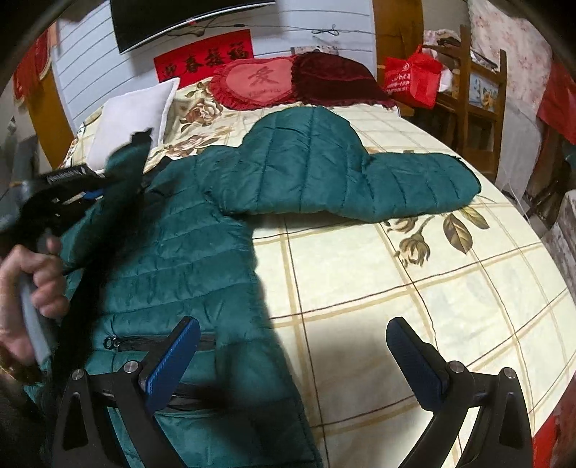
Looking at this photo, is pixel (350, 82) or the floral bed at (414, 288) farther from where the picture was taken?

pixel (350, 82)

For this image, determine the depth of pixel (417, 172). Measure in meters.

0.261

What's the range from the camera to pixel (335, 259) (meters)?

0.218

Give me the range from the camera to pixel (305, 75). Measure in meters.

0.751

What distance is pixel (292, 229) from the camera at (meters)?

0.252

